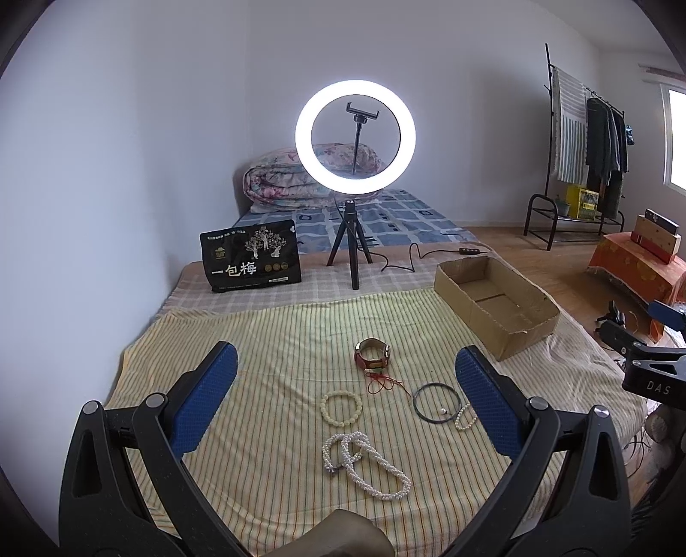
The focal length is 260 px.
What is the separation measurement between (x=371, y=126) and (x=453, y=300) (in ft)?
4.944

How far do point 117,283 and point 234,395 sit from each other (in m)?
0.328

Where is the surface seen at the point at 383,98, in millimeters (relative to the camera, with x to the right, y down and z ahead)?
(82, -356, 458)

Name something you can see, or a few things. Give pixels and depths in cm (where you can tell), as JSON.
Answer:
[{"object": "black snack bag", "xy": [251, 257], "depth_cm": 59.6}, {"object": "brown-strapped watch", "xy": [372, 354], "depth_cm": 41.7}, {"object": "striped yellow cloth", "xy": [266, 356], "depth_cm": 41.4}, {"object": "tripod", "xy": [355, 142]}, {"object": "black bangle", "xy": [437, 403]}, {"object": "pale bead bracelet", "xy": [342, 408]}]

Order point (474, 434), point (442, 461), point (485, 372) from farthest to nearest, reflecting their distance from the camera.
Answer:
point (474, 434) > point (442, 461) > point (485, 372)

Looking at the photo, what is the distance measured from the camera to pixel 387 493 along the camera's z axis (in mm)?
214

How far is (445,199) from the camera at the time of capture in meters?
1.888

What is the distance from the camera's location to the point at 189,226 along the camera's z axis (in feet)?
2.388

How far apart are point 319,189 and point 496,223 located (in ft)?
5.306

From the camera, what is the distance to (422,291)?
58.0 cm

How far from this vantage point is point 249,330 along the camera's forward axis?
0.472 metres

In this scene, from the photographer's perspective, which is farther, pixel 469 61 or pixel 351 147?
pixel 469 61

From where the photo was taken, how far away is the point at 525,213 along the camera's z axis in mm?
1969

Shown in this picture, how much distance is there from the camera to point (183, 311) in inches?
19.70

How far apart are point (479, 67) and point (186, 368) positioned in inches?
93.09

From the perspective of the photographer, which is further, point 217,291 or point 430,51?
point 430,51

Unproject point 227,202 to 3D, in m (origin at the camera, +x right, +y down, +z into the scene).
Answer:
(-0.538, -0.315, 1.100)

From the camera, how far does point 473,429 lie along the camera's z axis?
27.5 centimetres
